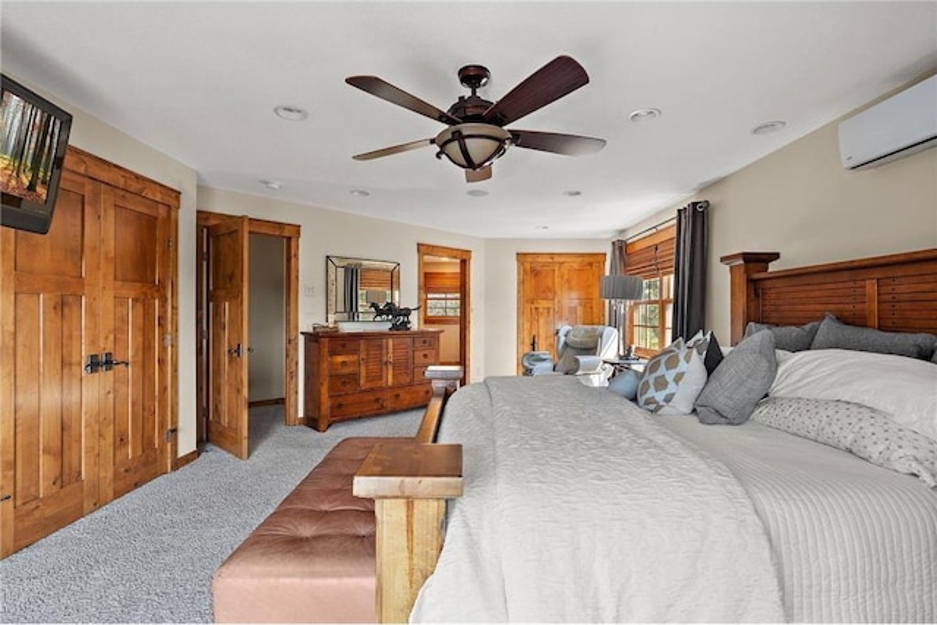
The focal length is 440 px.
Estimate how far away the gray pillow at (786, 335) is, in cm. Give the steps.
Opposite edges: (744, 337), (815, 337)
True size ≈ 36.7 cm
Apparent size = 815 - 744 = 71 px
Depth = focal length × true size / apparent size = 440 × 36.7 / 71 = 227.4 cm
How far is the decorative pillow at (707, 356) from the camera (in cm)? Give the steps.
Opposite edges: (697, 333), (717, 366)
True size ≈ 20.2 cm
Apparent size = √((717 - 697)² + (366 - 333)²) = 39 px
Depth = focal length × true size / apparent size = 440 × 20.2 / 39 = 227.9 cm
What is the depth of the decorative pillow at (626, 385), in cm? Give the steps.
Opposite edges: (632, 369), (626, 399)
True size ≈ 16.7 cm
Apparent size = √((632 - 626)² + (399 - 369)²) = 31 px
Depth = focal length × true size / apparent size = 440 × 16.7 / 31 = 237.0 cm
